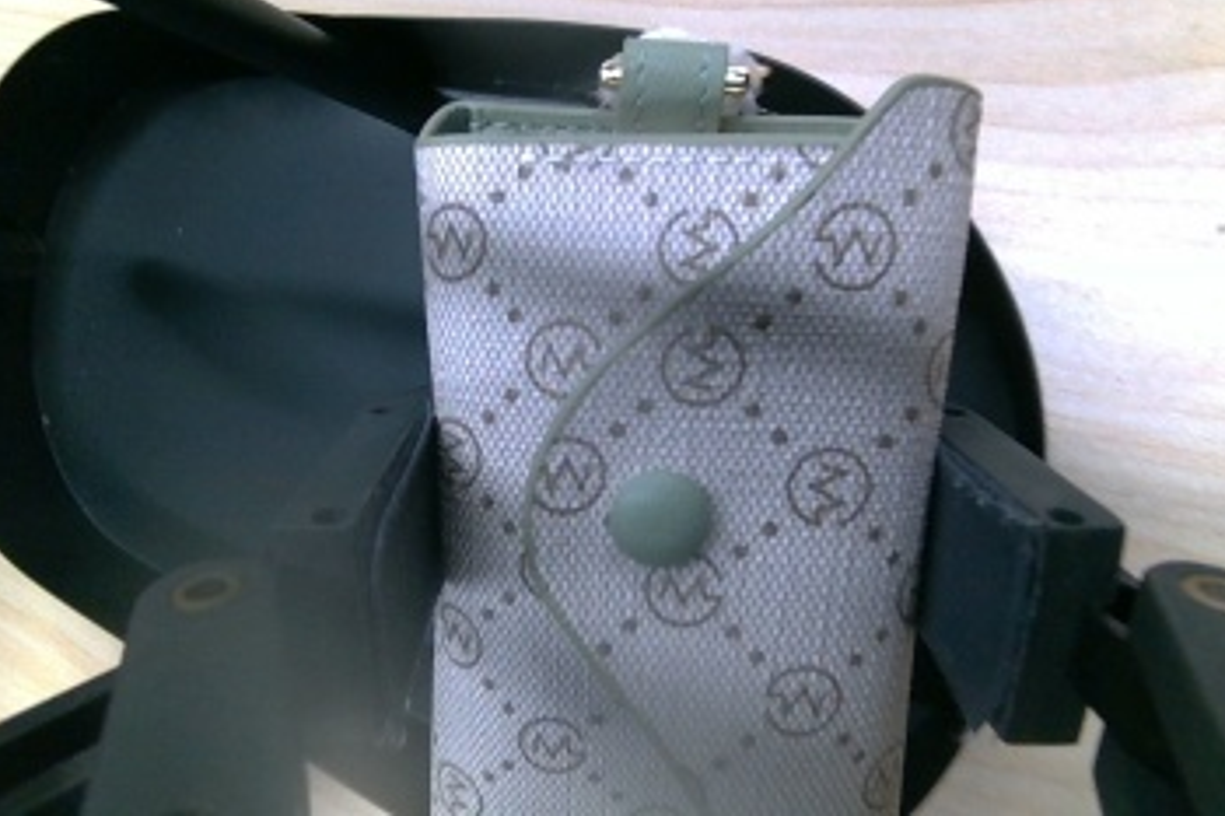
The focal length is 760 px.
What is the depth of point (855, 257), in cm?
6.8
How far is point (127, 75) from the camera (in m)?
0.218
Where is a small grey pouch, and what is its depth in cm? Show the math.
Pixel: (687, 485)
Edge pixels: (442, 427), (936, 427)
Apparent size = 936 - 442 = 494 px
True size ≈ 4.9 cm
Distance from the camera = focal length * true size / apparent size = 760 * 4.9 / 494 = 7.5 cm
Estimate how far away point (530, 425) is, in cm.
7.6
